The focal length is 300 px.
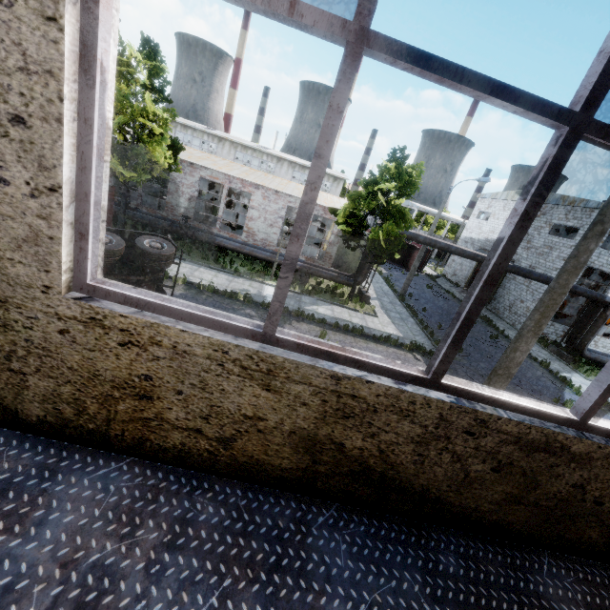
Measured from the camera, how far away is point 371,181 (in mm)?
16234

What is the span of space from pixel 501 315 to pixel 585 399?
111 ft

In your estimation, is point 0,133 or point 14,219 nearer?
point 0,133

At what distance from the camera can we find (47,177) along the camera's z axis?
121cm

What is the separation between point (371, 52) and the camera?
113 cm

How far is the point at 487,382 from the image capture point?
7.16 metres

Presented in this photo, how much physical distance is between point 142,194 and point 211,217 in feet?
28.1

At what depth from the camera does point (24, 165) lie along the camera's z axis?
1192mm

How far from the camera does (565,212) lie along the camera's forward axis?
86.6 feet

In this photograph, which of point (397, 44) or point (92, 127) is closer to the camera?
point (397, 44)

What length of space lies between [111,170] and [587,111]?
20.2 metres

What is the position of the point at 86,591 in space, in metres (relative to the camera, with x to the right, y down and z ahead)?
(-0.88, 1.15, 1.22)

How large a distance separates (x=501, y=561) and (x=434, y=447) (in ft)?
3.07

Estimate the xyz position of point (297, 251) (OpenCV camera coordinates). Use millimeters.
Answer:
(-32, -243, 1379)

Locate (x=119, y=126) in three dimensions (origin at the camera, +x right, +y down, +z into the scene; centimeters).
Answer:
(-937, -904, 1542)

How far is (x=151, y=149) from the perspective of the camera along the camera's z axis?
1669cm

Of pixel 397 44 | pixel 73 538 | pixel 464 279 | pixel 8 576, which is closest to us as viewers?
pixel 397 44

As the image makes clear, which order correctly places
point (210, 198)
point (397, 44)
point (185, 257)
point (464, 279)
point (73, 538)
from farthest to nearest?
point (464, 279)
point (210, 198)
point (185, 257)
point (73, 538)
point (397, 44)

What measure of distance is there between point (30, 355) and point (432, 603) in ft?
7.83

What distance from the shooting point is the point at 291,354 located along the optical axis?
1.55 meters

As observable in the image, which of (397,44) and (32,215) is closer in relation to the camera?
(397,44)

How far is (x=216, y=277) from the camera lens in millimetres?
16797

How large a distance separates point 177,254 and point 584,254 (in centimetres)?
1800
